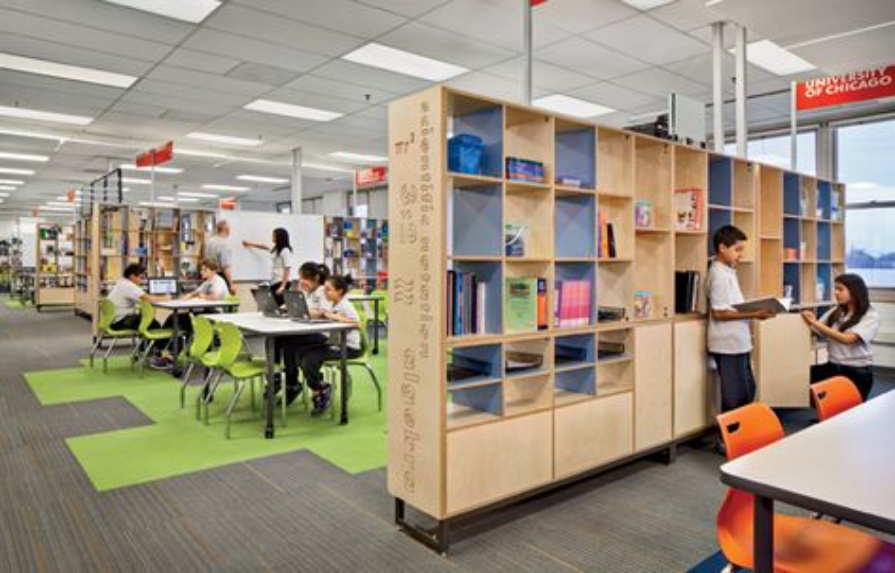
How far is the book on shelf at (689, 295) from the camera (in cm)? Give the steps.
Edges: (687, 270), (687, 314)
Real span ≈ 32.2 cm
Span in the image = 314 - 270 = 44 px
Focal length ≈ 610 px
Distance from the camera = focal length * real span / span in the image = 610 * 32.2 / 44 = 446.4 cm
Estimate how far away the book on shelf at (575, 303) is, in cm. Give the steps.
Edges: (573, 279), (573, 327)
Real span ≈ 28.7 cm
Span in the image = 327 - 279 = 48 px
Distance from the camera = focal length * real span / span in the image = 610 * 28.7 / 48 = 364.7 cm
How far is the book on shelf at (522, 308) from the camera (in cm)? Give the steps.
Edges: (520, 277), (520, 332)
Real span ≈ 31.0 cm
Span in the image = 332 - 277 = 55 px
Distance from the camera = focal length * real span / span in the image = 610 * 31.0 / 55 = 343.8 cm
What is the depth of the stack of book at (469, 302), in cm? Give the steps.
Edges: (466, 271), (466, 335)
Real span ≈ 33.1 cm
Span in the image = 335 - 271 = 64 px
Distance from the camera = focal length * real span / span in the image = 610 * 33.1 / 64 = 315.5 cm
